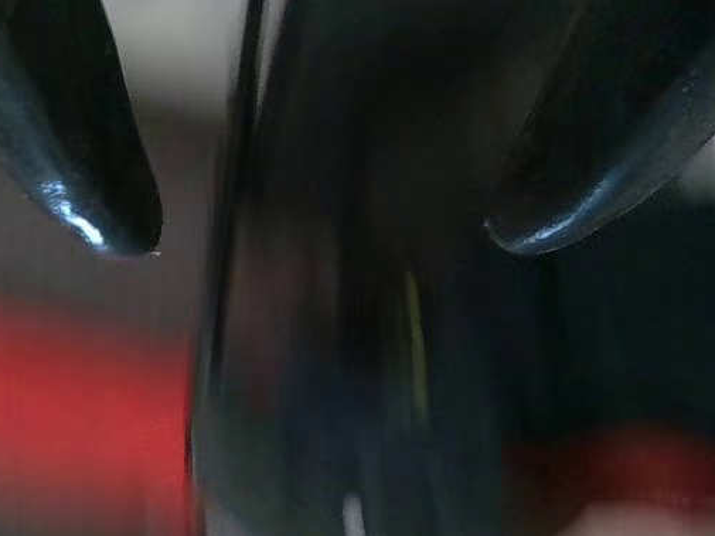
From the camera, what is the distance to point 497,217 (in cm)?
10.7

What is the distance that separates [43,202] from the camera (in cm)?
7.4

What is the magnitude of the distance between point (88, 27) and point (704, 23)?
69 mm

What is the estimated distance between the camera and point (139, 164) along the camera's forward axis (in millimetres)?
90

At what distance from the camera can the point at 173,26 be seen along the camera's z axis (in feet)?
2.566

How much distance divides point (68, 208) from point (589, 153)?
0.232 ft

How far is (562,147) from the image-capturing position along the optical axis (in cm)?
8.3

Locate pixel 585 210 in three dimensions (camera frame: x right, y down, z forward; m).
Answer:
(0.033, -0.008, 0.083)

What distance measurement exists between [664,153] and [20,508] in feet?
3.182

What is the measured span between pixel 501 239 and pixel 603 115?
37 millimetres

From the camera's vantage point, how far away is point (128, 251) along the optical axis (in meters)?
0.095

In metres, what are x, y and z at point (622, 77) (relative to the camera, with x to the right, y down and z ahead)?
(0.032, -0.023, 0.069)

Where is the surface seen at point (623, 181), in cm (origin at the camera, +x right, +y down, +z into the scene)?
(3.5, -1.1, 7.6)

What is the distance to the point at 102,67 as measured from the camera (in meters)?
0.071

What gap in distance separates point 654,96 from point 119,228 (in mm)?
75

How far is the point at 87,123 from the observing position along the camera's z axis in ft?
0.224

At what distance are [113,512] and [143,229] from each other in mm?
870

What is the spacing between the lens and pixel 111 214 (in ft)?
0.266
